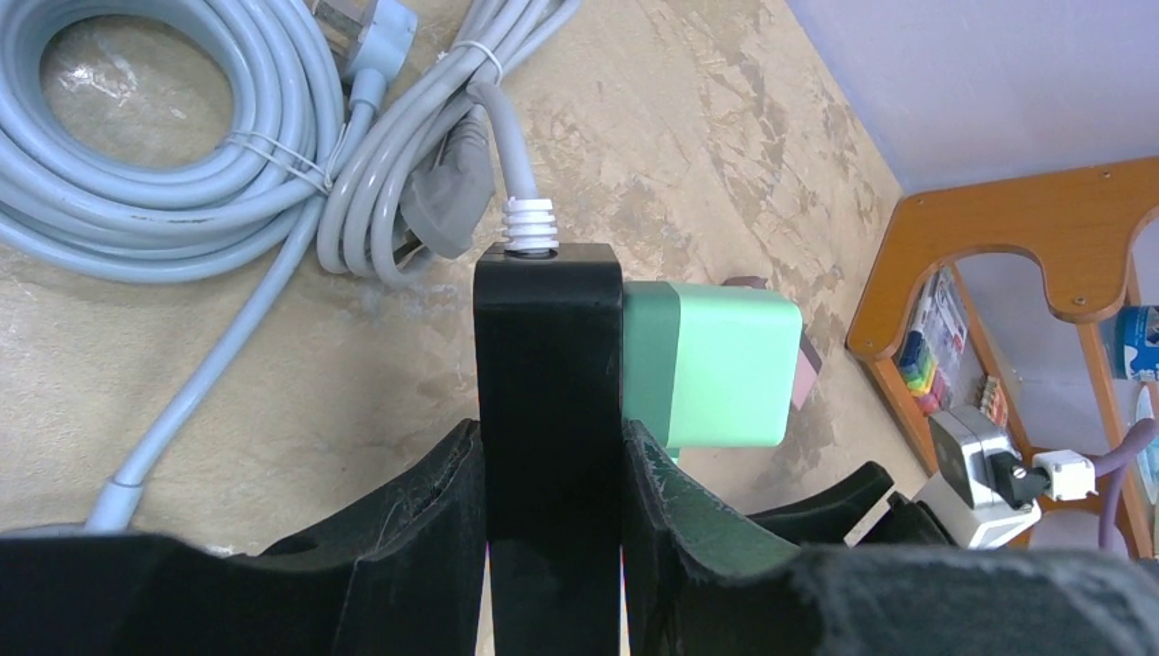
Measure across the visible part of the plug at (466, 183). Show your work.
True size ≈ 2.5 cm
Opposite edges: (432, 168), (493, 195)
Apparent size = √((493 − 432)² + (195 − 168)²) = 67 px
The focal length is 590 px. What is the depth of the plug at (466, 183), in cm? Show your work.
Depth = focal length × true size / apparent size = 590 × 2.5 / 67 = 22.0 cm
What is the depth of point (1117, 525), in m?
0.61
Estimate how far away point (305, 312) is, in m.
0.23
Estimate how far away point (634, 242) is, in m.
0.34
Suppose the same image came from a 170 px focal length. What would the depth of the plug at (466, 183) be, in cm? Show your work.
Depth = focal length × true size / apparent size = 170 × 2.5 / 67 = 6.3 cm
